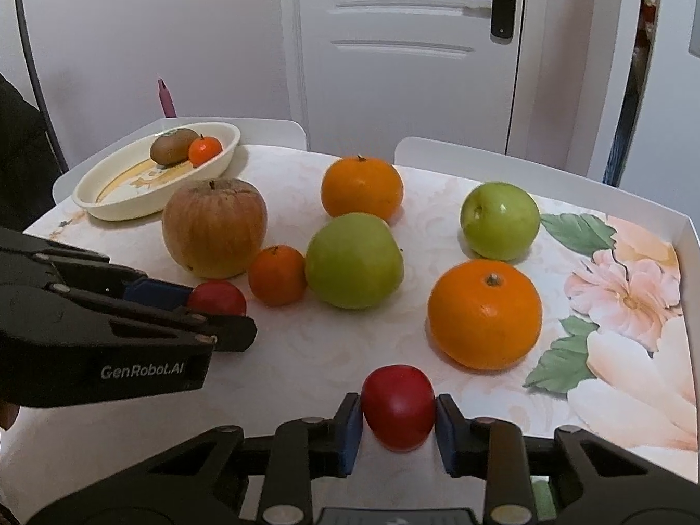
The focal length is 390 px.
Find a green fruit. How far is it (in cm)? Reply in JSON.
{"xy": [354, 257], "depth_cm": 19.1}
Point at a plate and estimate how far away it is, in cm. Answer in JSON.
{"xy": [125, 187], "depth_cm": 33.6}
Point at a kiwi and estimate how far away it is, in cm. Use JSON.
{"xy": [169, 149], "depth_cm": 34.5}
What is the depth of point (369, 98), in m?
1.13
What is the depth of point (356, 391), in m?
0.18
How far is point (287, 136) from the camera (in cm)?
36.5
